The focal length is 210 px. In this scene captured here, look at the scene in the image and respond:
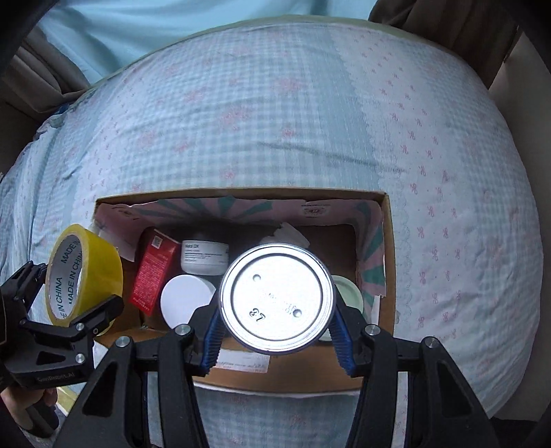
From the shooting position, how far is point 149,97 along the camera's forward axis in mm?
315

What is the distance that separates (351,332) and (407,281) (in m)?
0.202

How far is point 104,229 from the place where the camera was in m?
0.190

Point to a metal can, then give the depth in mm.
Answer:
(277, 299), 88 mm

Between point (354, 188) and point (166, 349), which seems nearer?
point (166, 349)

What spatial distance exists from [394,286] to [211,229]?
0.208m

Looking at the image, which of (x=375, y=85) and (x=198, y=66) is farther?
(x=198, y=66)

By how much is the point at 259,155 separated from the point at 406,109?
25.3 centimetres

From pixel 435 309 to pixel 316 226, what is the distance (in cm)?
20.1

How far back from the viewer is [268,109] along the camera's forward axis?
27.2cm

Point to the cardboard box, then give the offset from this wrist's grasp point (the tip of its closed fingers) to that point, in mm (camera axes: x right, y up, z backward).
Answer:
[387, 276], offset (84, 6, -14)

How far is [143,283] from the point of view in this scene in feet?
0.695

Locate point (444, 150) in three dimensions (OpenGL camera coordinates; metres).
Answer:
(0.266, 0.135, -0.236)

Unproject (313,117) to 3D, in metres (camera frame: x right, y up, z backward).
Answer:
(0.052, 0.167, -0.263)

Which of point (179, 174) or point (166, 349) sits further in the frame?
point (179, 174)

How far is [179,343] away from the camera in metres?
0.064

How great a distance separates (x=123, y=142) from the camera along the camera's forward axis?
0.992ft

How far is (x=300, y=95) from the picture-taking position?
271 millimetres

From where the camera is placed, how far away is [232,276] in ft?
0.307
